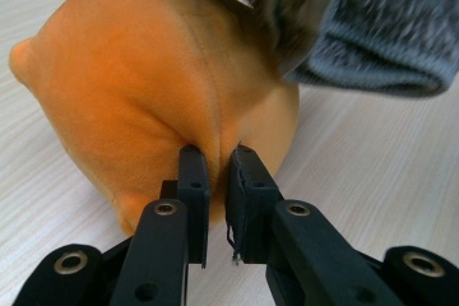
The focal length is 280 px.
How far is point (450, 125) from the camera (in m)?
0.225
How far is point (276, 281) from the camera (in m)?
0.072
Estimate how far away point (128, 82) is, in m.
0.119
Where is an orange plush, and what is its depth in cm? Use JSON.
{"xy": [148, 74], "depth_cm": 11.5}
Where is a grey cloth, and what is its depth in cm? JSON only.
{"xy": [386, 47], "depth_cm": 9.6}
